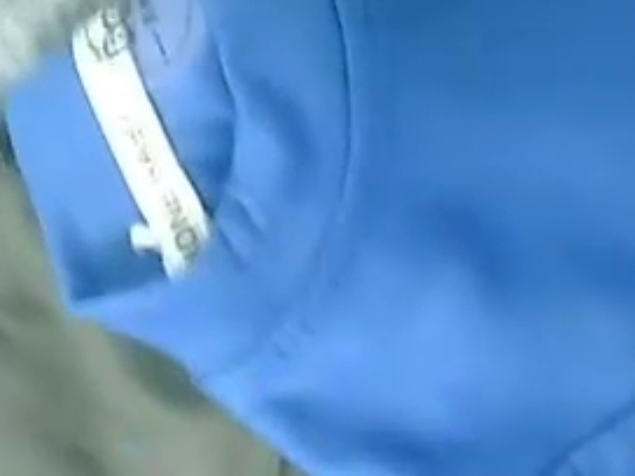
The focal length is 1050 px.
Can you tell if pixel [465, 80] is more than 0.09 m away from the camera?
yep

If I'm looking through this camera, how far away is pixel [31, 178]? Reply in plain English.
Pixel [31, 178] has a depth from the camera of 0.195 m.

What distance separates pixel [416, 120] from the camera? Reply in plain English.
From where the picture was taken, pixel [416, 120] is about 0.182 m away.

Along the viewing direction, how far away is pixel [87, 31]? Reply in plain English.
The image puts pixel [87, 31] at a depth of 0.195 m.

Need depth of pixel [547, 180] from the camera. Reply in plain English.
Pixel [547, 180] sits 0.184 m from the camera.

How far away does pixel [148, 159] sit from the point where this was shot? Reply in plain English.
The depth of pixel [148, 159] is 0.189 m.

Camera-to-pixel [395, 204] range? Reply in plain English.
Relative to the camera, pixel [395, 204] sits at a depth of 0.181 m.

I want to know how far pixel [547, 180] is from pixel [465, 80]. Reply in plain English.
Pixel [465, 80] lies at a distance from pixel [547, 180] of about 0.022 m.

